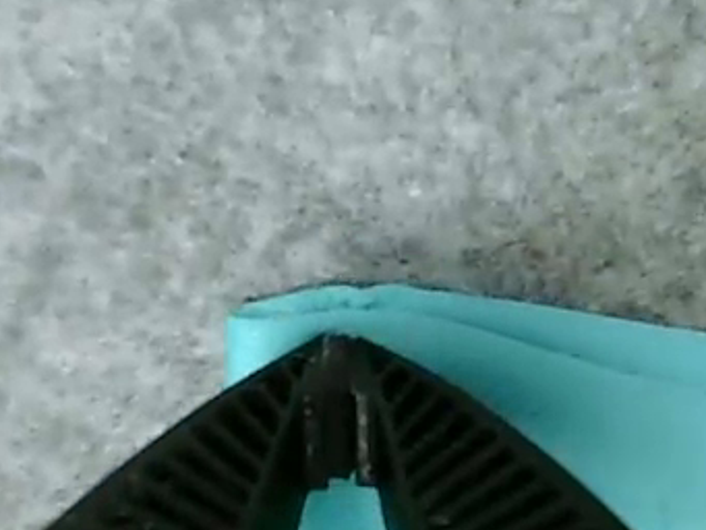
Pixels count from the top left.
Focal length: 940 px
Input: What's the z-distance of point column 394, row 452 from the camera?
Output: 102 mm
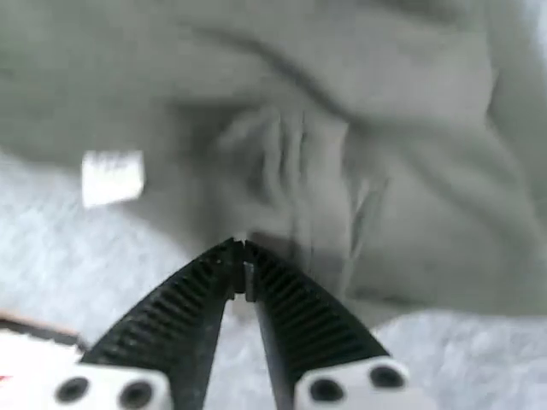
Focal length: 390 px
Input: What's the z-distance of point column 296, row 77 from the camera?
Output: 126 mm
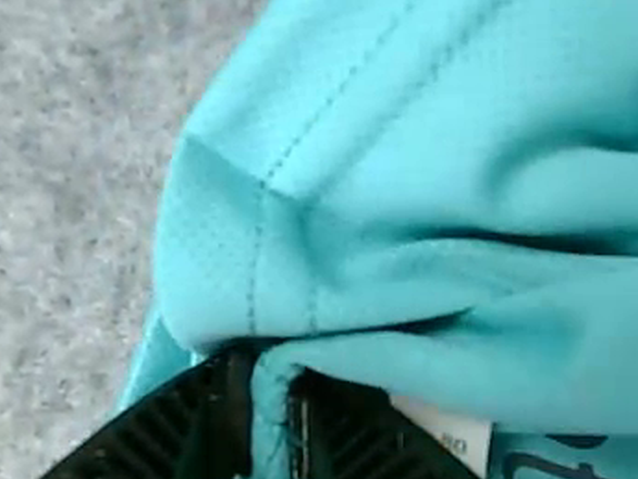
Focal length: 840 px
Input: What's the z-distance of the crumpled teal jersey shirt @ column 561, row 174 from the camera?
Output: 104 mm
